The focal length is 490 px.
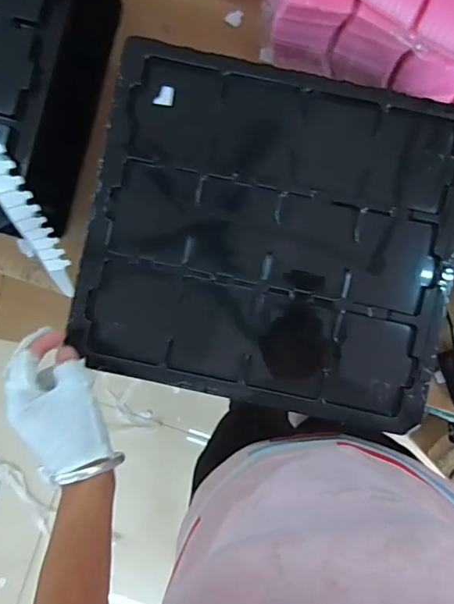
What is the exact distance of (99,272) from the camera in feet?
1.680

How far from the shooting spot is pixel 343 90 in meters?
0.477

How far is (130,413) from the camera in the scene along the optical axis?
4.626 feet

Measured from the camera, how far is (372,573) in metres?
0.240

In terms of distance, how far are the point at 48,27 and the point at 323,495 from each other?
1.819 feet

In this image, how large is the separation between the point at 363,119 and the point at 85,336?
360mm

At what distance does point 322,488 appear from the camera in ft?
1.199

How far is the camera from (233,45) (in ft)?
2.127

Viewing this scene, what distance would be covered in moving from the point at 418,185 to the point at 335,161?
8.9 cm

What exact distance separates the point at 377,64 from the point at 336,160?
0.151m

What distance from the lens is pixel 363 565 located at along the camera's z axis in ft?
0.805

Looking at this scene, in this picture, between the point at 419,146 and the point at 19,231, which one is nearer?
the point at 419,146

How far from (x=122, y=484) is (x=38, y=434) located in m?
1.060

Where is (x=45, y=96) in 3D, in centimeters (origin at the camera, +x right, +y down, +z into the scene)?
(-19.2, -22.6, 55.7)

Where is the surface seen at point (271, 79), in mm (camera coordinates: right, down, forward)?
(49, -224, 482)

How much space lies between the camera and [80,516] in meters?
0.405

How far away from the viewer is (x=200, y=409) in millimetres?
1415

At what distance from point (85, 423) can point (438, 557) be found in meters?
0.299

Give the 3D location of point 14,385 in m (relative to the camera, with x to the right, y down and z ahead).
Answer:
(-0.180, 0.072, 0.451)
